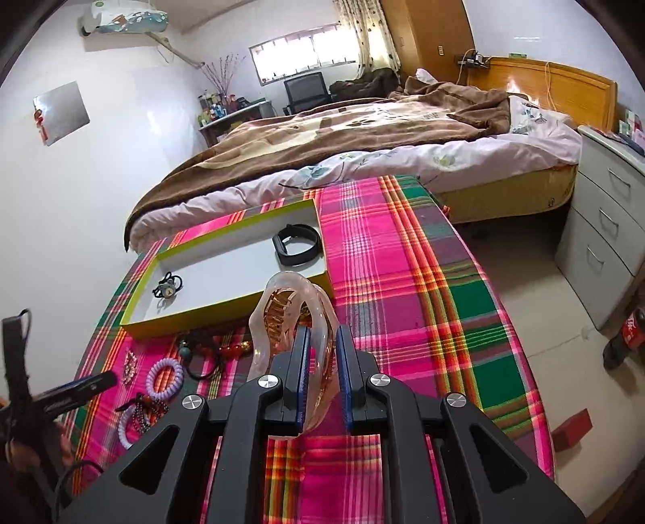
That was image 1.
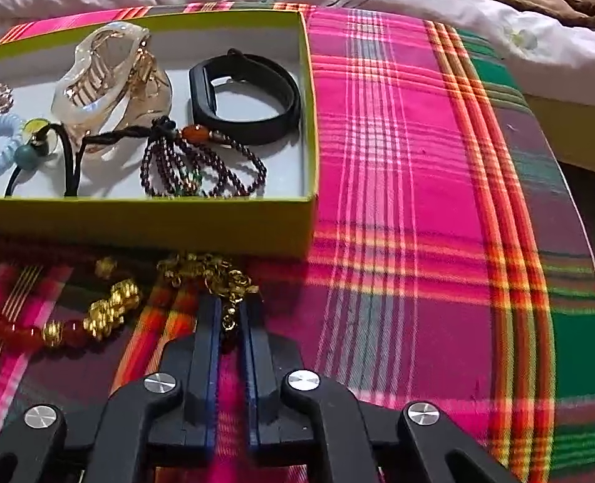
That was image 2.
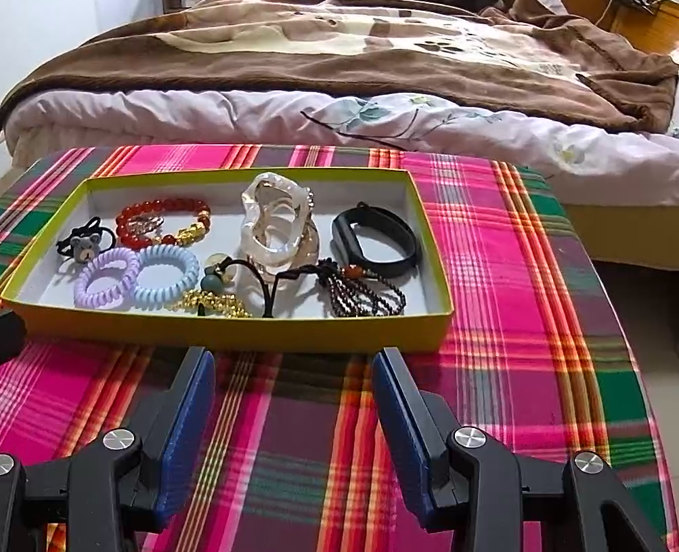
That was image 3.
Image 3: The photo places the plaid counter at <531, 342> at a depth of 24.5 cm.
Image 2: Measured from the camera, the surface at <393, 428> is 7.5 cm away.
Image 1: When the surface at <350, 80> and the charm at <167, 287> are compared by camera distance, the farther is the surface at <350, 80>.
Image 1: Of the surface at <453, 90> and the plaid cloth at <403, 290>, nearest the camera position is the plaid cloth at <403, 290>.
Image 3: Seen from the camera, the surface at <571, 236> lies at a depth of 32.8 cm.
